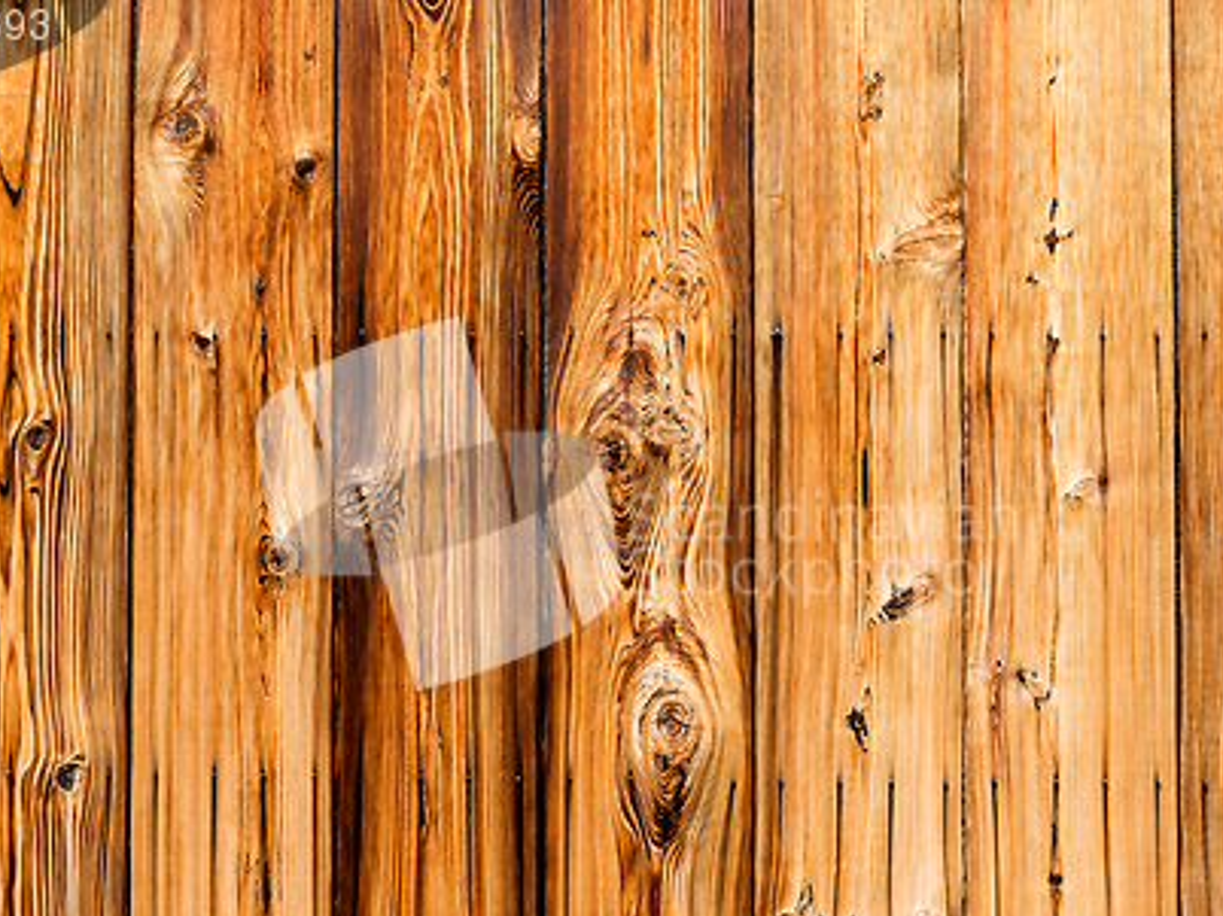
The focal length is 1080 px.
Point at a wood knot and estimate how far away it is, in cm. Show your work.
Position in the image: (664, 731)
Edge pixels: (658, 850), (664, 622)
Size in pixels = √((664 − 658)² + (850 − 622)²) = 228 px
Physical size ≈ 14.0 cm
Depth = focal length × physical size ÷ size in pixels = 1080 × 14.0 ÷ 228 = 66.3 cm
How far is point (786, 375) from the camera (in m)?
0.665
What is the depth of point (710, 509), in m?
0.663
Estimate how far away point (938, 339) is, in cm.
66.5
